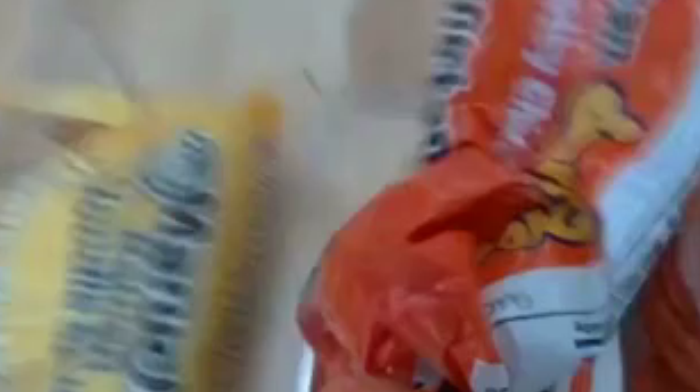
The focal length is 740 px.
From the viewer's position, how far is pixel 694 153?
0.326 ft

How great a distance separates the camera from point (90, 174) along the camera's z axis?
217 millimetres

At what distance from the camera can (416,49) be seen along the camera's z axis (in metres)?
0.251

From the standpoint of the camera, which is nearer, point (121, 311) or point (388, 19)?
point (121, 311)

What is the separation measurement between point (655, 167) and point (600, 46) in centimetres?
1.9

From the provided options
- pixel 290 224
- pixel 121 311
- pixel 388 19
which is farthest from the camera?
pixel 388 19

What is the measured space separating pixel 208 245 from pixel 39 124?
3.14 inches

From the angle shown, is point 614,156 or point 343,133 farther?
point 343,133

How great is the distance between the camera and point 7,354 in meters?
0.202

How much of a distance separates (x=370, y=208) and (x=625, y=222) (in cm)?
3.5

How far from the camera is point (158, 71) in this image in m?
0.277

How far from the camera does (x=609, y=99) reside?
10.1 centimetres

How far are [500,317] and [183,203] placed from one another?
133mm

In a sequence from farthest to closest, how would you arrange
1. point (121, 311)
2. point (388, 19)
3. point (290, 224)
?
point (388, 19), point (290, 224), point (121, 311)

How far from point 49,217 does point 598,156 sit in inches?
6.49

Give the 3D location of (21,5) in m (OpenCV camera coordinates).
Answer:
(-0.129, -0.074, 0.309)

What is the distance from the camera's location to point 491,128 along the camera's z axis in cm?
10.2

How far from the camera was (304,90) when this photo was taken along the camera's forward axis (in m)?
0.257

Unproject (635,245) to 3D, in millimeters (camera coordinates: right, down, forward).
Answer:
(38, 7, 95)

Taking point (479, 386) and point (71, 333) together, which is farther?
point (71, 333)

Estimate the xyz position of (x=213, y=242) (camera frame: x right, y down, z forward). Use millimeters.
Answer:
(-36, 13, 201)

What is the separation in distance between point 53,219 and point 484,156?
0.495 ft

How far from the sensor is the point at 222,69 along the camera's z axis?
27.0 cm
